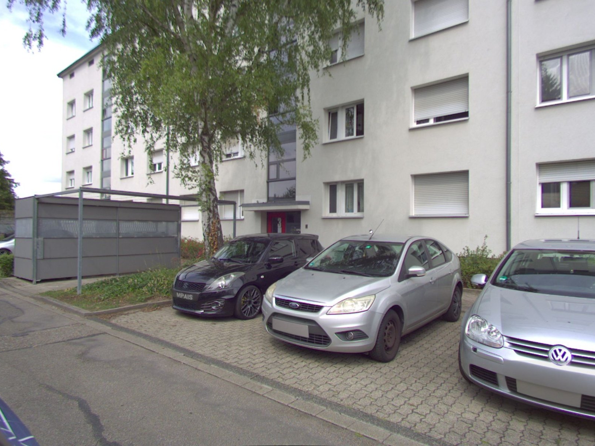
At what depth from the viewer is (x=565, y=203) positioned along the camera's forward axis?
9578 millimetres

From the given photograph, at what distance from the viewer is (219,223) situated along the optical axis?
9031 millimetres

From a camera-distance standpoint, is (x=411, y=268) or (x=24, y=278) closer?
(x=411, y=268)

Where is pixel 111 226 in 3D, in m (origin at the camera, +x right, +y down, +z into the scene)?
(-5.72, 0.09, 11.31)

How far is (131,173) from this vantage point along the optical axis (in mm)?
23941

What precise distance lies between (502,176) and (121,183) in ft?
72.4

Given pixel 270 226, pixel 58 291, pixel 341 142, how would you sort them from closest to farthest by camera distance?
pixel 58 291, pixel 341 142, pixel 270 226

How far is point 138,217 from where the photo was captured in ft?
39.2

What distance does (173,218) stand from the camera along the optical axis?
1296 centimetres

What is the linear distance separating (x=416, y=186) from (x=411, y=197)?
43 centimetres

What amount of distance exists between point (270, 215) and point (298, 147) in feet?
10.4

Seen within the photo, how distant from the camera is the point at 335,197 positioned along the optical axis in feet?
46.4

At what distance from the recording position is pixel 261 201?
15.9m

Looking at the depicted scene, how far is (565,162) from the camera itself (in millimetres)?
9595

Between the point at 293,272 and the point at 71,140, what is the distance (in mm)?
31907

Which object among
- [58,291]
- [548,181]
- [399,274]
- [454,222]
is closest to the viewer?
[399,274]

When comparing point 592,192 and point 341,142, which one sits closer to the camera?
point 592,192

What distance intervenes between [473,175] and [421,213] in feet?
6.22

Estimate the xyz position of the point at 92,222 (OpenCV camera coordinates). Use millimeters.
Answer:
(-6086, -30, 10900)

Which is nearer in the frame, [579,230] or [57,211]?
[579,230]

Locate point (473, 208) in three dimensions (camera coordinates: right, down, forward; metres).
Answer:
(5.01, -0.40, 10.69)

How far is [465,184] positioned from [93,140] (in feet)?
84.5

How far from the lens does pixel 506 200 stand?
1018 centimetres
